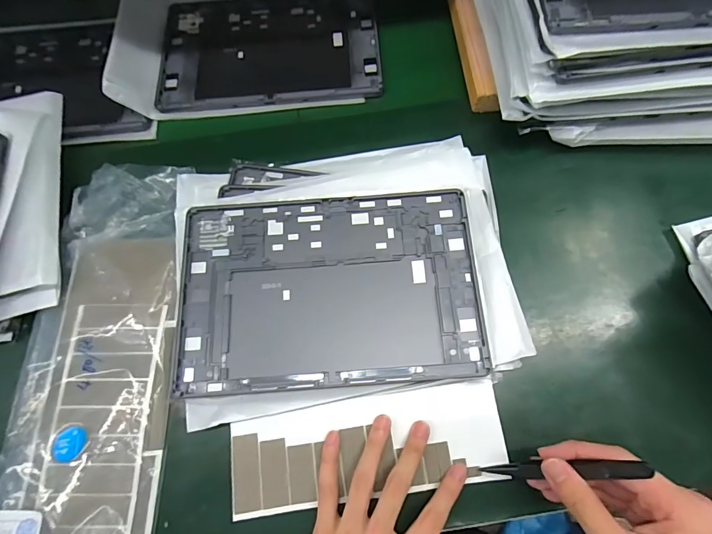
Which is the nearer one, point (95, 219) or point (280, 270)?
point (280, 270)

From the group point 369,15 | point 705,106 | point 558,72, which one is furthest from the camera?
point 369,15

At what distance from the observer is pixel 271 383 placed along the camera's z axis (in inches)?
12.42

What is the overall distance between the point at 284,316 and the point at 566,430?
9.87 inches

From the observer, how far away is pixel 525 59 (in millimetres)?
322

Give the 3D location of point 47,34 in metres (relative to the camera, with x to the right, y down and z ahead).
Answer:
(-0.383, -0.290, 0.498)

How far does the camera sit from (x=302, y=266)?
34.8 cm

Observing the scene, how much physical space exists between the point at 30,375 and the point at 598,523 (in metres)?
0.45

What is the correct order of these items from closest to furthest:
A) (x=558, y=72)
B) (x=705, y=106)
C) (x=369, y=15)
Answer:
1. (x=558, y=72)
2. (x=705, y=106)
3. (x=369, y=15)

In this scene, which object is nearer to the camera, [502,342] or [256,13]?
[502,342]

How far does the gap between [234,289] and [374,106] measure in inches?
9.79

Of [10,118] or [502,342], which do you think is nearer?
[502,342]

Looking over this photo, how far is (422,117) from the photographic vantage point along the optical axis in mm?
413

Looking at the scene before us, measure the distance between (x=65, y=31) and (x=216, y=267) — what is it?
0.41m

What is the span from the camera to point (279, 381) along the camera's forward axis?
12.43 inches

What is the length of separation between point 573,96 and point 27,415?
0.53 metres

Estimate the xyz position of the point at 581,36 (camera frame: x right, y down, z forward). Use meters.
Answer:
(0.176, -0.179, 0.295)

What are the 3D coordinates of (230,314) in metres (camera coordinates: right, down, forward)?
(-0.107, 0.041, 0.338)

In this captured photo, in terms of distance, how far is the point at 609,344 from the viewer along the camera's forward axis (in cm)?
32.9

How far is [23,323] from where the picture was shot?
364 millimetres

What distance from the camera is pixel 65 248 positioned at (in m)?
0.37

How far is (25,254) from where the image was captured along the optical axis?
0.35m

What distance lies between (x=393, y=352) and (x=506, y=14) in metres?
0.32
